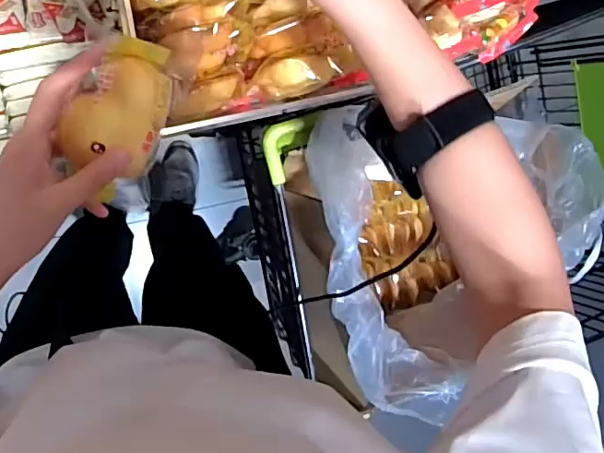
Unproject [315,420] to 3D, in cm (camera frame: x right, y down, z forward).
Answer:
(1.4, 11.0, 31.4)

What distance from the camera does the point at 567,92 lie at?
1.058 meters

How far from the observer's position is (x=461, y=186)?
12.07 inches

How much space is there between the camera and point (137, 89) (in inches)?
12.88

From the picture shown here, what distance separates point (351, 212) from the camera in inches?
23.01

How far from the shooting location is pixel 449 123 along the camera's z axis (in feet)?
1.007

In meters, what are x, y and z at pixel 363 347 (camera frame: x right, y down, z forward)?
(0.073, 0.134, 0.623)

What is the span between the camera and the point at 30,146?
0.960ft

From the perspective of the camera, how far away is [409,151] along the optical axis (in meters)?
0.324

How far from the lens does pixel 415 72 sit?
1.032ft

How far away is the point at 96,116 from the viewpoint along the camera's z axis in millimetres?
323

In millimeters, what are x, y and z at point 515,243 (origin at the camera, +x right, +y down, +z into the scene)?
(119, 14, 300)
